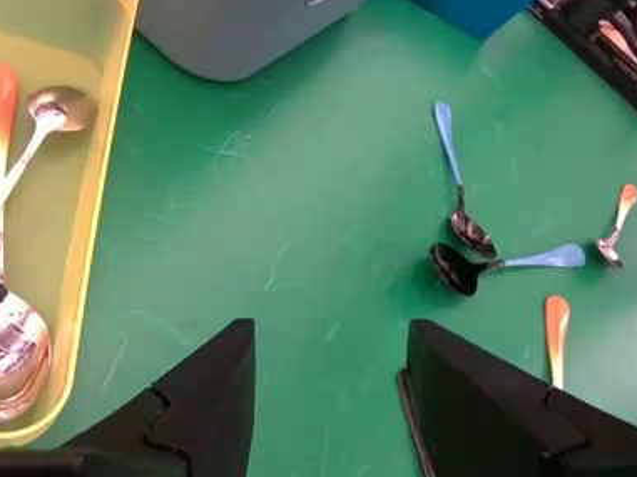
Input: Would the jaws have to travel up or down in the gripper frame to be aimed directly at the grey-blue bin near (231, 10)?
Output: up
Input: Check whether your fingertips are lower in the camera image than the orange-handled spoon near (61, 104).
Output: yes
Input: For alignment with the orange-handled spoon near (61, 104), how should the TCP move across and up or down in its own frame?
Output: left by 13.1 centimeters, up by 2.9 centimeters
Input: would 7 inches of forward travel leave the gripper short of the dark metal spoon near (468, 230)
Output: yes
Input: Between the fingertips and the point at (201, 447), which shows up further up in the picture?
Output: the fingertips
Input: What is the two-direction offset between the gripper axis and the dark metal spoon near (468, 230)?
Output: right by 12.5 centimeters, down by 6.6 centimeters
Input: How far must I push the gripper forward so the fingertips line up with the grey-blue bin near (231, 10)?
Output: about 23.8 centimeters
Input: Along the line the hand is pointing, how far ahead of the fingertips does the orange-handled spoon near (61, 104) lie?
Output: about 20.4 centimeters
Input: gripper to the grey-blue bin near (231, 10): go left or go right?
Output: left
